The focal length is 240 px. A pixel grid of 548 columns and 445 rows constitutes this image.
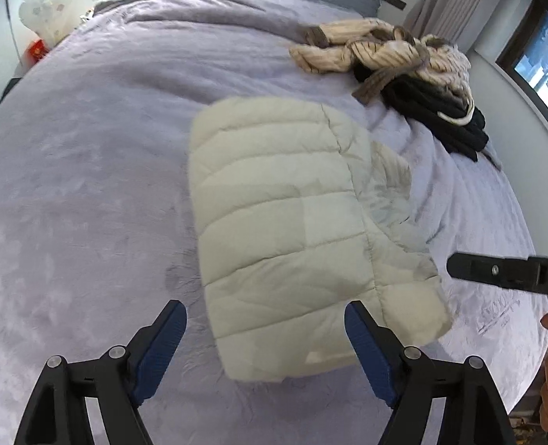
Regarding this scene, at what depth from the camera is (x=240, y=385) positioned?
201mm

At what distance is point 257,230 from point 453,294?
0.337 m

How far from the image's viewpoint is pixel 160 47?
0.493 metres

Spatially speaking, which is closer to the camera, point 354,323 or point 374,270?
point 354,323

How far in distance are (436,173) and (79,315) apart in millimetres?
626

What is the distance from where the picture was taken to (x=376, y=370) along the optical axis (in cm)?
7.0

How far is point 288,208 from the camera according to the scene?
0.206 metres

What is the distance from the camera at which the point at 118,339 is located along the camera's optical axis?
0.190 metres

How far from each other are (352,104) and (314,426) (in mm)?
565

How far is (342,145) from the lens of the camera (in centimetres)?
24.1

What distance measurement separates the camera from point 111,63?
1.345ft

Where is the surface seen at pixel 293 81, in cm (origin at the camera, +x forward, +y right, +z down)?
(48.0, 4.6, -32.1)

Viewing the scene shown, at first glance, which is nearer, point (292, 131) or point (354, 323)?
point (354, 323)

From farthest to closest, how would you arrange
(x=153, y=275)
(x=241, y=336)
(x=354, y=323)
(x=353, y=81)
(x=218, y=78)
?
1. (x=353, y=81)
2. (x=218, y=78)
3. (x=153, y=275)
4. (x=241, y=336)
5. (x=354, y=323)

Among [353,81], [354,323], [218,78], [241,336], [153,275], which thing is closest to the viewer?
[354,323]

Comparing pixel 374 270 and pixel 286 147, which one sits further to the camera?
pixel 286 147

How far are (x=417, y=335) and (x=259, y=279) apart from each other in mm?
144

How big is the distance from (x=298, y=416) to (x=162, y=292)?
7.86 inches

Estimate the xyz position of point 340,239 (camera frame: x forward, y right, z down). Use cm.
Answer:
(19.6, 5.5, 1.4)

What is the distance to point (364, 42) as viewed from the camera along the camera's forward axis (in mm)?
450

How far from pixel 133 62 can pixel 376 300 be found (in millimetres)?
640

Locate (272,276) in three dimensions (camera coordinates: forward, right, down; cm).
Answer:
(18.1, -0.1, 4.1)

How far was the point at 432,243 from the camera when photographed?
0.331 metres
